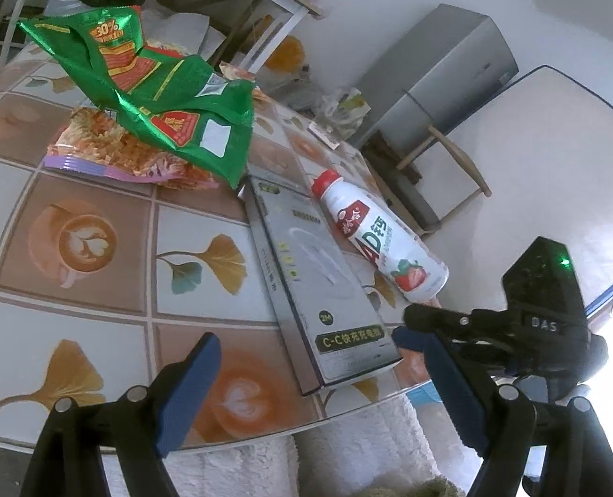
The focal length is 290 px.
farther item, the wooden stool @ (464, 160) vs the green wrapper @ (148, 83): The wooden stool
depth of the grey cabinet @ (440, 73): 152.9 centimeters
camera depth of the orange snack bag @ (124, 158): 16.3 centimeters
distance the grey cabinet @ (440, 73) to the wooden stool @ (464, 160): 85.3 centimeters
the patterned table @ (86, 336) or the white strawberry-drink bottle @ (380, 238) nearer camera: The patterned table
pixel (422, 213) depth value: 112.3 centimeters
